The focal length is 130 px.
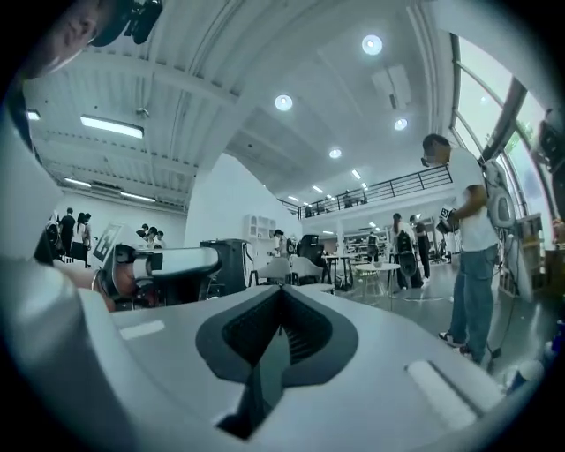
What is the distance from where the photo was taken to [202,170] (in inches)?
92.74

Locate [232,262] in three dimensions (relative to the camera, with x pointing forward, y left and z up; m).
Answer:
(1.935, 0.804, -0.661)

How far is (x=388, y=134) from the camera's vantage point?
4.409 meters

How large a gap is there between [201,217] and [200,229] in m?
0.235

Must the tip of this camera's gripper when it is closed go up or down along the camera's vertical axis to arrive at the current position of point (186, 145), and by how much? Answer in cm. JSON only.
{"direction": "up", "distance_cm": 136.9}

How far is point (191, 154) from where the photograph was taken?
2.119m

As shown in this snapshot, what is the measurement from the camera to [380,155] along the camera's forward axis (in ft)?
17.303

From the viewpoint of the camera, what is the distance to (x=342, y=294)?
2.261 metres

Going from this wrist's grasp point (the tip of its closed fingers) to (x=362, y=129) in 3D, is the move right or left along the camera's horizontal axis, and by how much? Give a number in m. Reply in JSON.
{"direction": "right", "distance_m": 3.355}

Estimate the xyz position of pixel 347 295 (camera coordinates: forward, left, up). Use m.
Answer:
(2.193, -1.183, -1.426)

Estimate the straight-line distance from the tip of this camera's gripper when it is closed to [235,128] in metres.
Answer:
1.929

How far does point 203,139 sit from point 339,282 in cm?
393.4

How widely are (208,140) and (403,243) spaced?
3.904 m

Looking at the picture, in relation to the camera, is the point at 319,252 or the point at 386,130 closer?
the point at 319,252

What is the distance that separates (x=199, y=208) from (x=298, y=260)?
1992mm

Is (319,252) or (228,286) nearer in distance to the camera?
(228,286)

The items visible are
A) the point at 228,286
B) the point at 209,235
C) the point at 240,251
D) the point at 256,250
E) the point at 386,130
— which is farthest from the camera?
the point at 386,130

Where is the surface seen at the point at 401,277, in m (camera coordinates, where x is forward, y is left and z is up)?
(2.017, -2.297, -1.141)

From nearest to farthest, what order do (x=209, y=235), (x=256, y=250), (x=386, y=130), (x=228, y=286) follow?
(x=228, y=286), (x=209, y=235), (x=256, y=250), (x=386, y=130)

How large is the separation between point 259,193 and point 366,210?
4.467 metres

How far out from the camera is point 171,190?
10.490 ft

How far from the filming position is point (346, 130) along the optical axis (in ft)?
15.868

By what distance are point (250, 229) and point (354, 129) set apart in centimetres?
582.7

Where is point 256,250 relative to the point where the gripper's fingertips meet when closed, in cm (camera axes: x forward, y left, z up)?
(340.7, 75.5, -76.9)

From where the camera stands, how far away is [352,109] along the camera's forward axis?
3860 mm

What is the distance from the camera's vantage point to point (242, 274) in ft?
6.618

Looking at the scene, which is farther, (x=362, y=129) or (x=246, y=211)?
(x=362, y=129)
